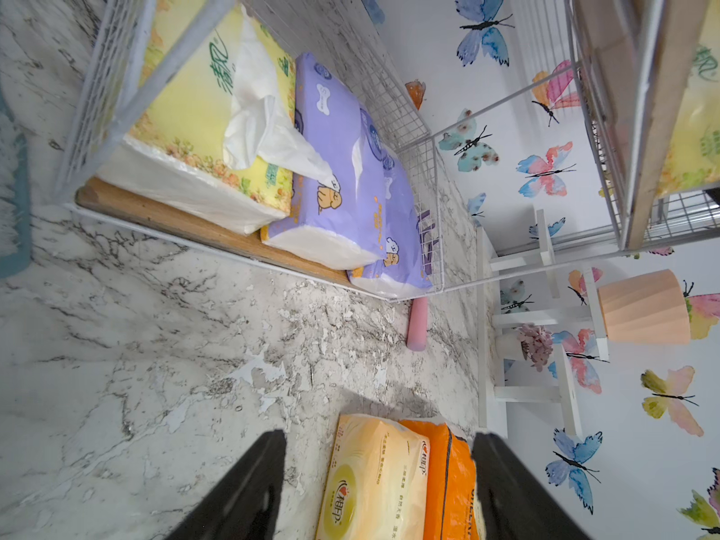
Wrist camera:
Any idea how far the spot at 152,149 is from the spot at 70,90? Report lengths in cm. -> That's roughly 8 cm.
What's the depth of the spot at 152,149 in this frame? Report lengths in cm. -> Somewhere near 14 cm.
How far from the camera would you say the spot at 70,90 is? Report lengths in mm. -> Roughly 174 mm from the viewpoint.
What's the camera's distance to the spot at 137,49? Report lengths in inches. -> Roughly 5 in.
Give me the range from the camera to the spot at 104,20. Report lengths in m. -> 0.19 m.
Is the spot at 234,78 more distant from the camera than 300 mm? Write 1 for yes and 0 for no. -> 0
